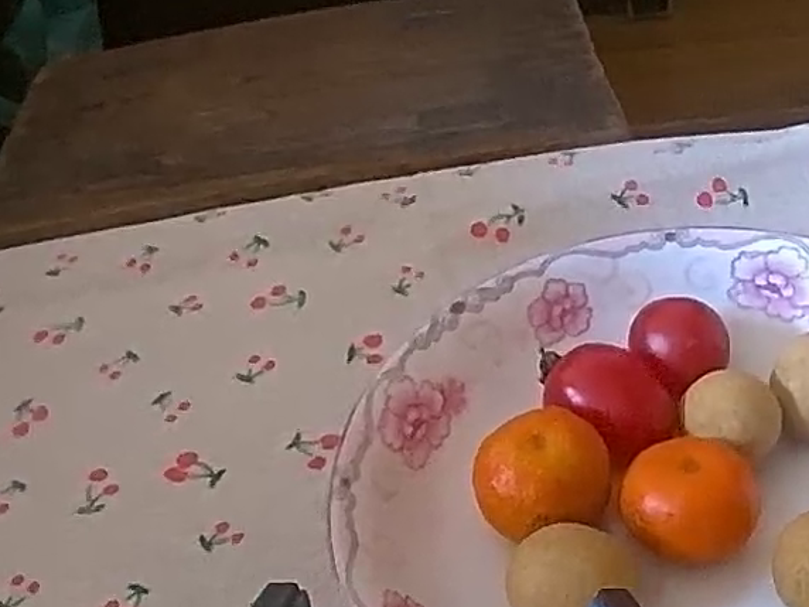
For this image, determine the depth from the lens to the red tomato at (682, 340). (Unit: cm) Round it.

About 28 cm

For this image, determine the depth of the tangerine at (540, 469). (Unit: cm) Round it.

About 25 cm

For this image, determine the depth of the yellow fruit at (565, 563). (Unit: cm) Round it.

About 23 cm

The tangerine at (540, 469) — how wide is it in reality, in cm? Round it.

About 3 cm

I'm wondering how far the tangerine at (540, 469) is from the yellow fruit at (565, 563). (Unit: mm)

About 25 mm

